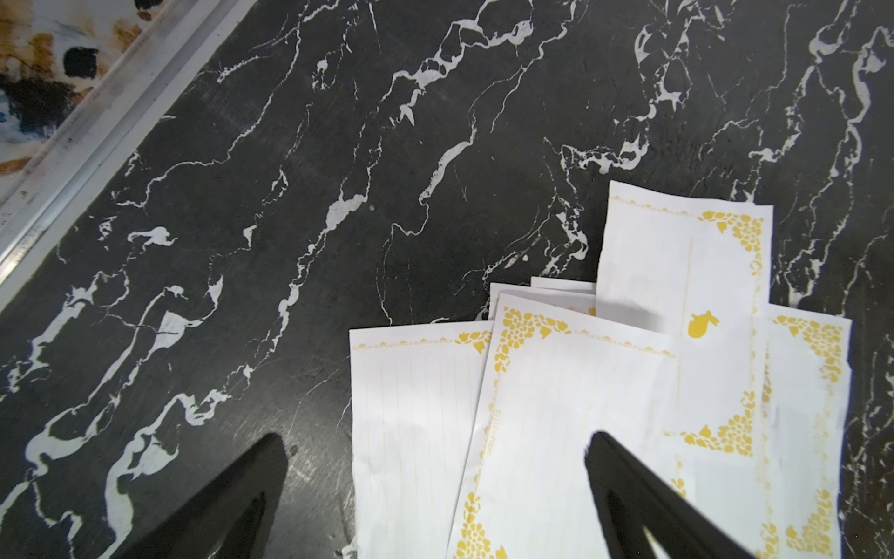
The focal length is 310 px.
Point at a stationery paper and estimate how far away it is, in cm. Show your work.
Position in the image: (417, 367)
Endpoints: (352, 441), (469, 439)
Apparent size = √((469 - 352)² + (441 - 439)²) = 117 px
Physical size ≈ 6.5 cm
Depth = focal length × physical size / apparent size = 310 × 6.5 / 117 = 17.2 cm
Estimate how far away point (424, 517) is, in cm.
17.2
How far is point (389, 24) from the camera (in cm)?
19.5
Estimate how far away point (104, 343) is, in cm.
16.2
